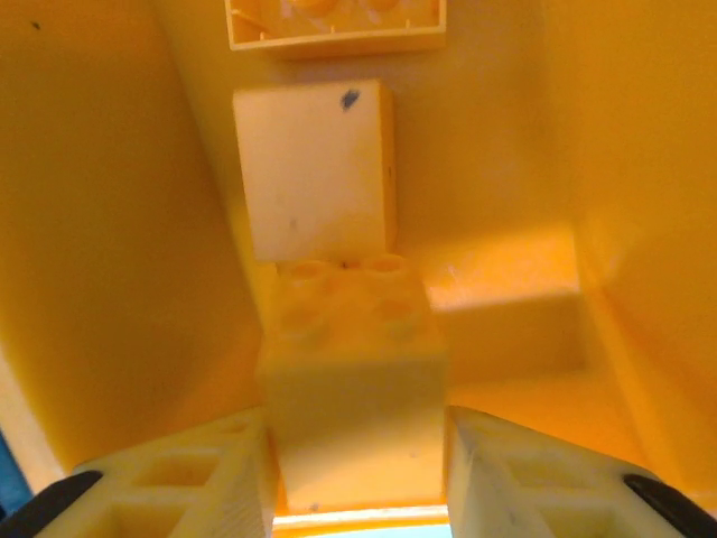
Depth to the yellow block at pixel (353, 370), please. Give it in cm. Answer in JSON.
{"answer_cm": 7.1}
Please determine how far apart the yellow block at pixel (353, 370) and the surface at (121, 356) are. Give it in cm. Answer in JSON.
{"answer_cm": 4.9}
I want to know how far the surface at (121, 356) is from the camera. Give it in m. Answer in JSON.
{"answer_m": 0.088}
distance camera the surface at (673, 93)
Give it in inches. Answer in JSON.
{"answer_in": 2.4}
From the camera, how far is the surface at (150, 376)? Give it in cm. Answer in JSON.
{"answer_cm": 9.4}
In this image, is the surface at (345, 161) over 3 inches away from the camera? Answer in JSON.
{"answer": true}
